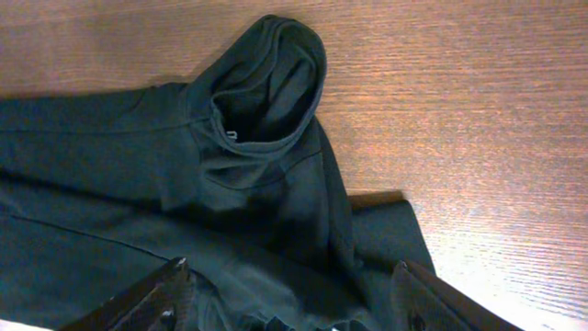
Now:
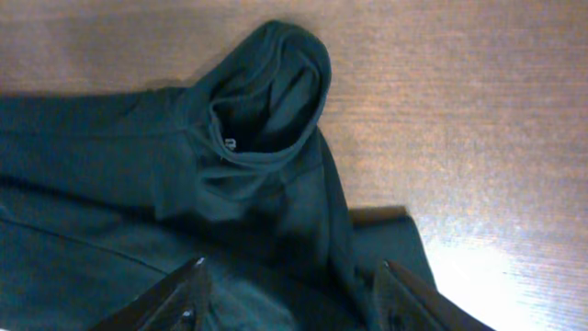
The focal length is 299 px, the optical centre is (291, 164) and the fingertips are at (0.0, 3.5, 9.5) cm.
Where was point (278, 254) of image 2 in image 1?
[280, 239]
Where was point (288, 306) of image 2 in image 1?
[290, 287]
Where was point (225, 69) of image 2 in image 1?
[225, 63]
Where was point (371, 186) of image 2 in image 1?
[369, 172]
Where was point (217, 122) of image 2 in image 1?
[218, 115]
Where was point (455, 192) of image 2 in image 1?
[449, 176]
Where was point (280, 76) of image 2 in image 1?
[278, 69]
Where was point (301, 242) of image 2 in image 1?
[302, 227]
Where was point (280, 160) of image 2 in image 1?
[280, 149]
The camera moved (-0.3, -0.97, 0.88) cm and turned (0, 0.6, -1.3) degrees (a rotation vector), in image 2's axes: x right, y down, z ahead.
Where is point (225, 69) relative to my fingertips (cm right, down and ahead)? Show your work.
Match in image 1: (225, 63)
Lens distortion: small
With the camera's turn undone = (225, 63) rotated by (0, -0.6, 1.3) degrees = (224, 61)
Disparity in y = 61 - 69 = -8 px, too small to triangulate
Estimated depth ≈ 25.2 cm
Right of the camera = (x - centre x) * depth / focal length = (225 - 291) * 25.2 / 299 = -5.6 cm
Down from the camera = (y - centre y) * depth / focal length = (69 - 164) * 25.2 / 299 = -8.0 cm
From the fingertips = (right, down, depth) - fingertips = (-5.6, -8.0, 25.2) - (0.0, 3.5, 9.5) = (-5.6, -11.5, 15.7) cm
If I closed now, would that point be between the fingertips? no
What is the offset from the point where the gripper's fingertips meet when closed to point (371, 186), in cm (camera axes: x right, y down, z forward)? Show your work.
Match in image 1: (369, 172)
Lens distortion: small
With the camera's turn undone = (369, 172) rotated by (0, -0.6, 1.3) degrees = (365, 174)
Disparity in y = 174 - 186 = -12 px
Pixels from centre = 174 - 164 = 10 px
Depth = (focal length * move down - pixels from centre * move ahead) / disparity = (299 * (-0.97) - 10 * 0.88) / (-12) = (-290.03 - 8.8) / (-12) = -298.83 / (-12) = 24.9 cm
Right of the camera = (x - centre x) * depth / focal length = (371 - 291) * 24.9 / 299 = 6.7 cm
Down from the camera = (y - centre y) * depth / focal length = (186 - 164) * 24.9 / 299 = 1.8 cm
From the fingertips = (right, down, depth) - fingertips = (6.7, 1.8, 24.9) - (0.0, 3.5, 9.5) = (6.7, -1.7, 15.4) cm
If I closed now, would that point be between the fingertips? no
